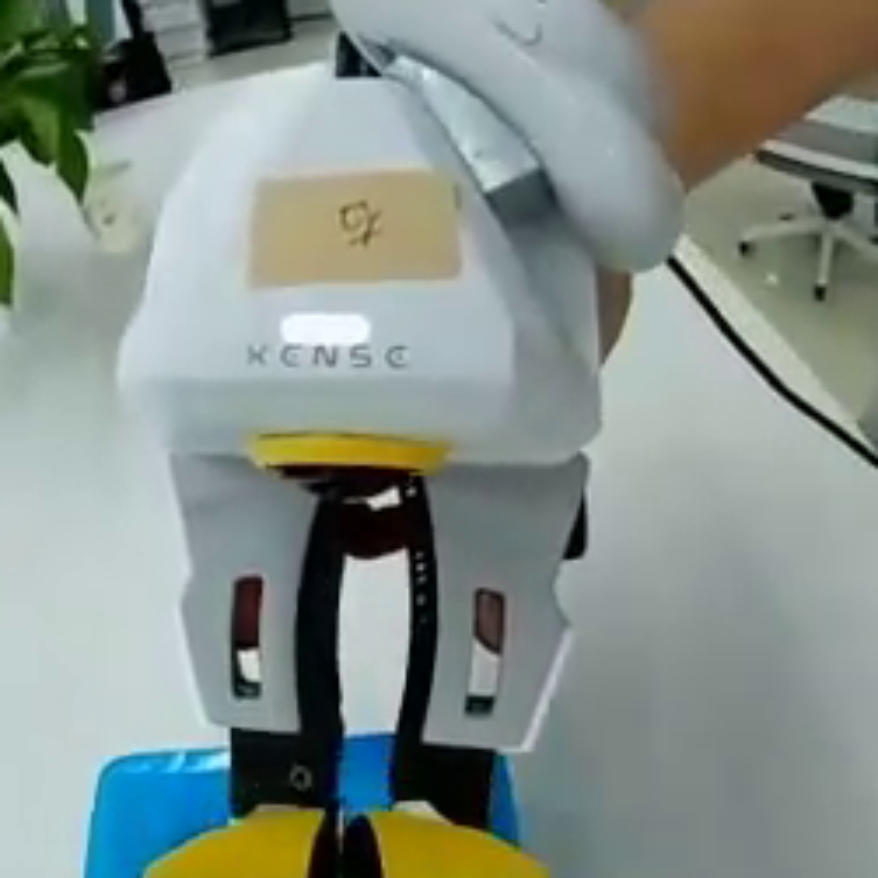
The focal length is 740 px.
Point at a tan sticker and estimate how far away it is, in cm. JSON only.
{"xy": [330, 229], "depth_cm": 8.7}
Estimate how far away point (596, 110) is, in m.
0.082
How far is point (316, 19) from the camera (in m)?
5.378
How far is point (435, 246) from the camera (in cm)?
8.5
